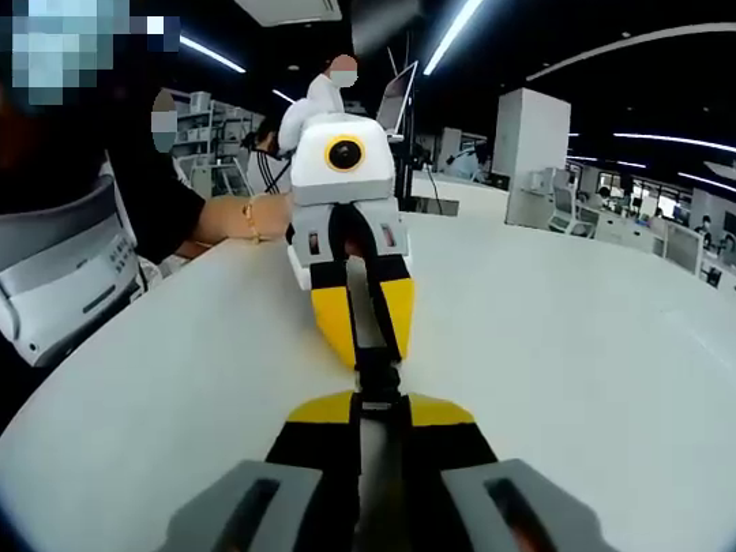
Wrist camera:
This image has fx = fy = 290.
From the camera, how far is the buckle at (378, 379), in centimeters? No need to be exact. About 14 centimeters
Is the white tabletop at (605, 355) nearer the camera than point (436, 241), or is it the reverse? The white tabletop at (605, 355)
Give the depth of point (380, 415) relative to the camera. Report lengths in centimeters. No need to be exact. About 12 centimeters
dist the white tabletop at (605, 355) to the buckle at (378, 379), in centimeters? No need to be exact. About 18 centimeters
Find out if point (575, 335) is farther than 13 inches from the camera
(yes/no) No
